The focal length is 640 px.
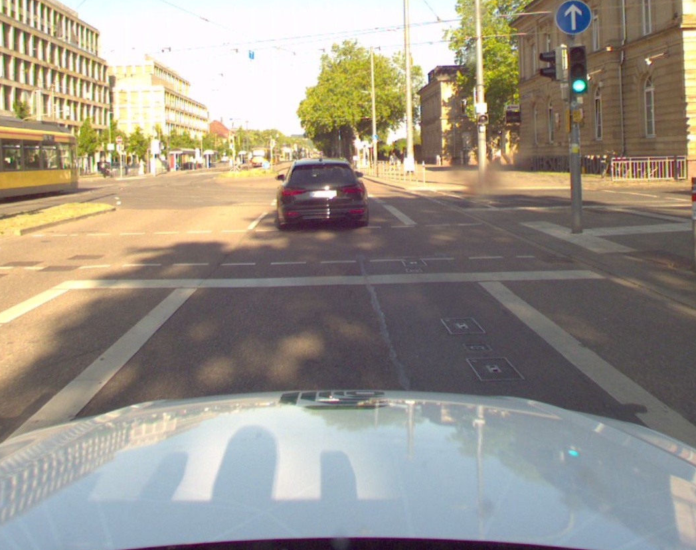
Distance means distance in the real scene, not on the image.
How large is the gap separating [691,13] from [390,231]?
62.7 ft

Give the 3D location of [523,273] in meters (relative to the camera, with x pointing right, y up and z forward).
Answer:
(2.11, 0.06, 8.03)

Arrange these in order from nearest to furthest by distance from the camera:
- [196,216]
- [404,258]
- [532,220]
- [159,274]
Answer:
[159,274]
[404,258]
[532,220]
[196,216]

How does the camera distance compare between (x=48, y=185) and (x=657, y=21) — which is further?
(x=48, y=185)

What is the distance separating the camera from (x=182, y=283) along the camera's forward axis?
782cm

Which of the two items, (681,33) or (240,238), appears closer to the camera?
(240,238)

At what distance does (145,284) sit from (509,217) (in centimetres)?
869

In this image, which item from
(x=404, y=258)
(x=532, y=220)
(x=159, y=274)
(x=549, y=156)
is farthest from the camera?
(x=549, y=156)

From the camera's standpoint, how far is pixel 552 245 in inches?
402

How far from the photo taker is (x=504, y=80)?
5999 cm

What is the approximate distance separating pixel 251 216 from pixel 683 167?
1805 centimetres

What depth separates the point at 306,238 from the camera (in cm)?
1175

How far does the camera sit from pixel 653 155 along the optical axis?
24627 mm

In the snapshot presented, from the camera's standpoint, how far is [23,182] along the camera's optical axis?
25640 millimetres

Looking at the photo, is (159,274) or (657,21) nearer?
(159,274)

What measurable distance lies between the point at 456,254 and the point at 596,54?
2548 cm

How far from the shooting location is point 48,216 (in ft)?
52.9

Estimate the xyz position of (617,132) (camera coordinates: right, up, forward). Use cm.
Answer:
(1247, 657, 2968)

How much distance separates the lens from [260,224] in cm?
1414

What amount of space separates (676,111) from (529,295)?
2244 cm

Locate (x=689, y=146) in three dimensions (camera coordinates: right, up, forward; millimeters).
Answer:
(13014, 4915, 24709)

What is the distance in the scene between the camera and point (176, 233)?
507 inches

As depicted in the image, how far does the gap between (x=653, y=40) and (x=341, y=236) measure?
21349 mm
